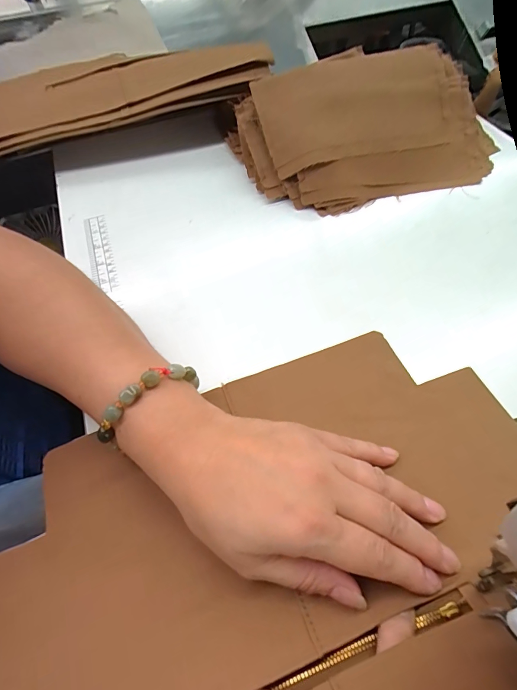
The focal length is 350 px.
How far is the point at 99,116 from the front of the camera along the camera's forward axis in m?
0.399

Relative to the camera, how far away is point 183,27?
25.95 inches

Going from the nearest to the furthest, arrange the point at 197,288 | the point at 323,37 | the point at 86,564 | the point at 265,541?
the point at 265,541, the point at 86,564, the point at 197,288, the point at 323,37

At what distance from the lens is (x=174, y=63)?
16.87 inches

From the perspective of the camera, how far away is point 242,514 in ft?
0.580

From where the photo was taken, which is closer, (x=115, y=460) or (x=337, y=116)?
(x=115, y=460)

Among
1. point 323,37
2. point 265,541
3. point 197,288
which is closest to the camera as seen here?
point 265,541

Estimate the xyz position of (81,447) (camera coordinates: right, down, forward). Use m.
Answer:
(-0.126, 0.073, 0.248)

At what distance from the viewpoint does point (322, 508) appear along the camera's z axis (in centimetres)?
17.2

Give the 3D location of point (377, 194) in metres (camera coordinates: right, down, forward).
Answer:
(0.127, -0.161, 0.374)

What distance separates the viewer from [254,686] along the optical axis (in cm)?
16.6

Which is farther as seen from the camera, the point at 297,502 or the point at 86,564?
the point at 86,564

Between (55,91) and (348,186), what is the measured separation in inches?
14.54

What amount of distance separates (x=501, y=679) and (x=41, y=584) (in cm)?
23.9

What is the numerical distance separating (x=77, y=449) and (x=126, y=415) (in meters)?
0.076

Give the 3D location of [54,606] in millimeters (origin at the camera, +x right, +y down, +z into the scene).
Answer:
(-115, 147, 196)

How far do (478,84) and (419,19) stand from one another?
0.619ft

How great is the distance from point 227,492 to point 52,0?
93.7 cm

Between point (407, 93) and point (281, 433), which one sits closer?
point (281, 433)

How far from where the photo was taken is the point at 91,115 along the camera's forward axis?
40.7 centimetres

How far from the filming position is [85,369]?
215mm

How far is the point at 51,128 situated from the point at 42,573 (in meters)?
0.440

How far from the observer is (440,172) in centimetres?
38.5
